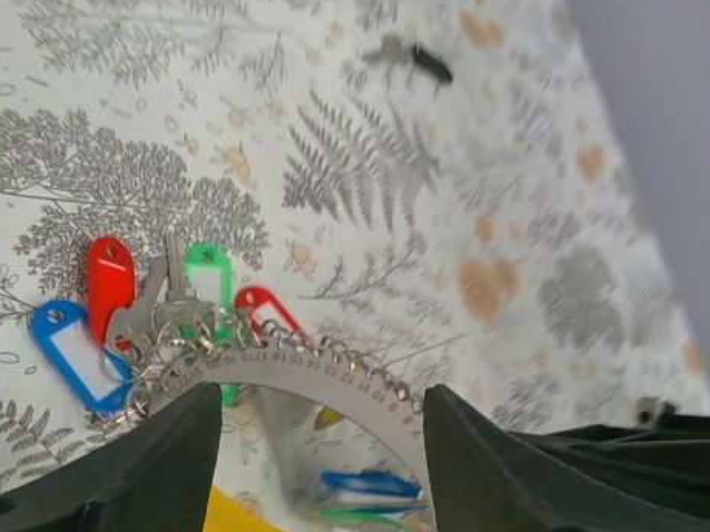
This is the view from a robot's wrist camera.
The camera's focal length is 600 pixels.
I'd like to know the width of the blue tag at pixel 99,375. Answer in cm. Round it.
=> 2 cm
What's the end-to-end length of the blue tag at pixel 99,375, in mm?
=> 48 mm
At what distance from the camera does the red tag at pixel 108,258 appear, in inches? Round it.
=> 9 in
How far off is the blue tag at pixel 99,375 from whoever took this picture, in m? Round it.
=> 0.23 m
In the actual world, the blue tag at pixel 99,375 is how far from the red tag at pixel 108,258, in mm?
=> 47 mm
